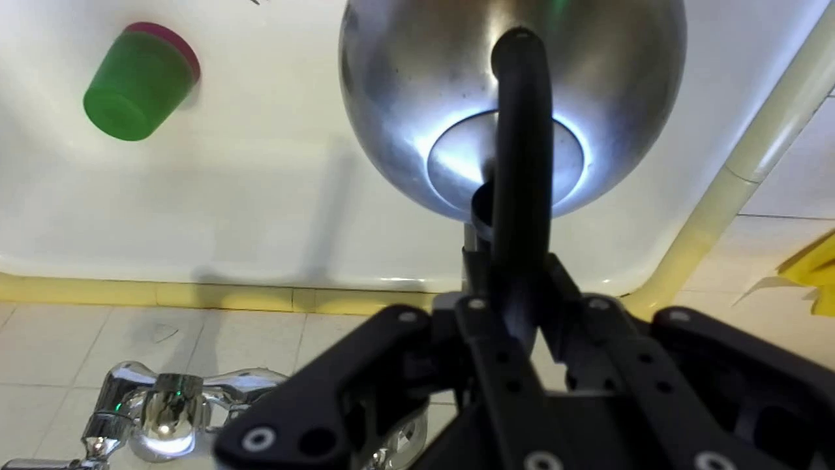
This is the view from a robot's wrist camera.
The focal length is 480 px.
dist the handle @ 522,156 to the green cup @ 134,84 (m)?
approximately 0.413 m

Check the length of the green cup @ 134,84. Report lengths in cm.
approximately 11.6 cm

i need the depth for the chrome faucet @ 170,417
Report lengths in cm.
approximately 35.0 cm

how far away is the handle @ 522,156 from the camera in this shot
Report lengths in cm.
approximately 14.6 cm

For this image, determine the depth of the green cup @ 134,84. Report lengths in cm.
approximately 42.3 cm

